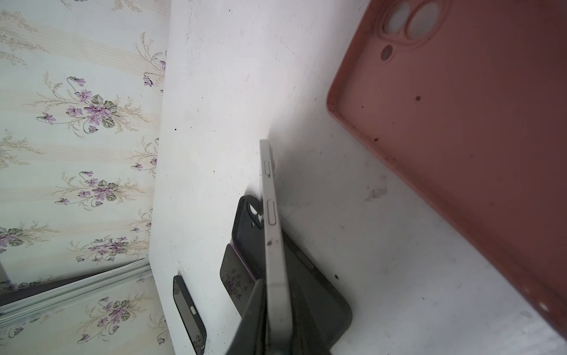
### closest to cam between the bare silver phone @ (x=271, y=214) and the spot at (x=99, y=322)?
A) the bare silver phone @ (x=271, y=214)
B) the spot at (x=99, y=322)
A

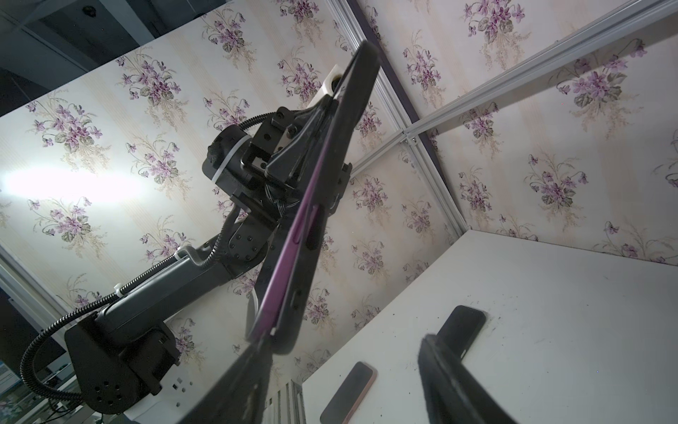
### closest to cam between the spot at (x=493, y=158) and the pink-edged phone @ (x=349, y=393)?
A) the spot at (x=493, y=158)
B) the pink-edged phone @ (x=349, y=393)
B

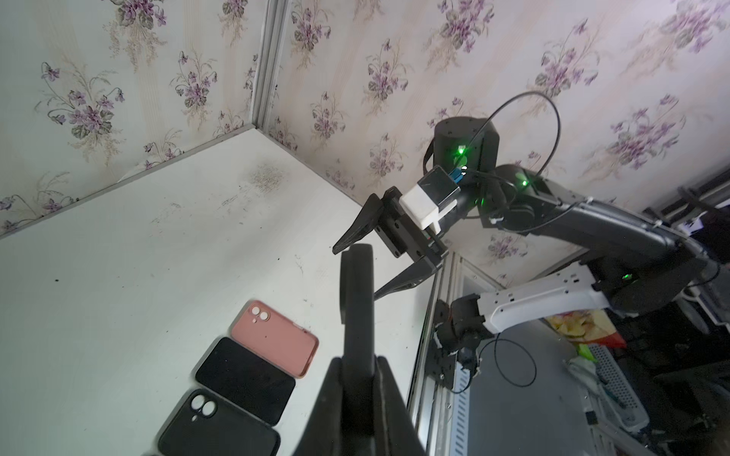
### closest to cam between the cased phone @ (x=357, y=300) and the spot at (x=558, y=141)?
A) the cased phone @ (x=357, y=300)
B) the spot at (x=558, y=141)
A

